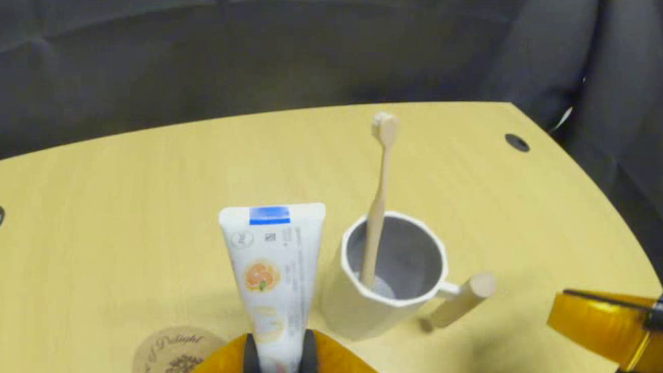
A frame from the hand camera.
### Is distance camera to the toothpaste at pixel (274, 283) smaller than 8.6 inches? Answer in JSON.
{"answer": true}

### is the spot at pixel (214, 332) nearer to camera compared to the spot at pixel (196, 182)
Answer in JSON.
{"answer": true}

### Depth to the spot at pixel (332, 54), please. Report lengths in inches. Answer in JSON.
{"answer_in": 23.3}

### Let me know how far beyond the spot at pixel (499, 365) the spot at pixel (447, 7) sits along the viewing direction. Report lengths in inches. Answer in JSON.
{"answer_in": 12.9}

